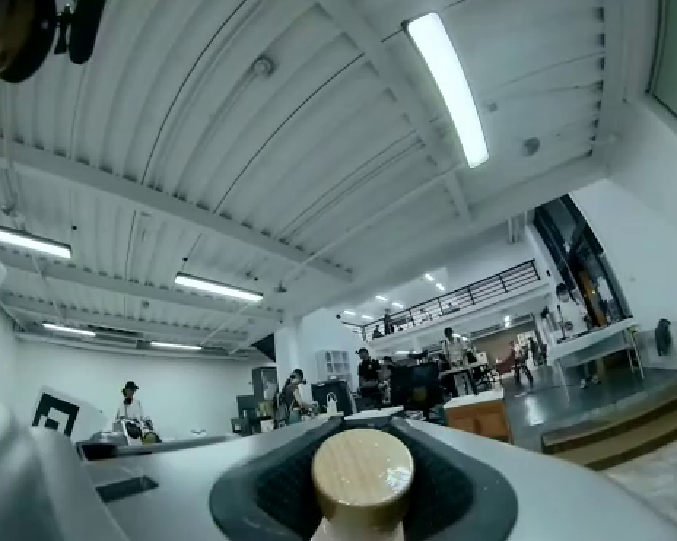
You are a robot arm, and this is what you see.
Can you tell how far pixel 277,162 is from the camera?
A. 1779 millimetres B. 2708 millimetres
A. 1779 millimetres

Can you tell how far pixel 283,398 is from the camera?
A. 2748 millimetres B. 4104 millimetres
A. 2748 millimetres

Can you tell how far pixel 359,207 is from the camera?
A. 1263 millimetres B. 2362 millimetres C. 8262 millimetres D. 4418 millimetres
B. 2362 millimetres

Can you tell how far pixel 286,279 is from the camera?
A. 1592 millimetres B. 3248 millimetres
B. 3248 millimetres

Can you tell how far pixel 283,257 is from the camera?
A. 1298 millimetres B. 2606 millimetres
B. 2606 millimetres

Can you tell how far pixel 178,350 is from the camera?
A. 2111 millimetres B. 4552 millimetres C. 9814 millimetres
B. 4552 millimetres

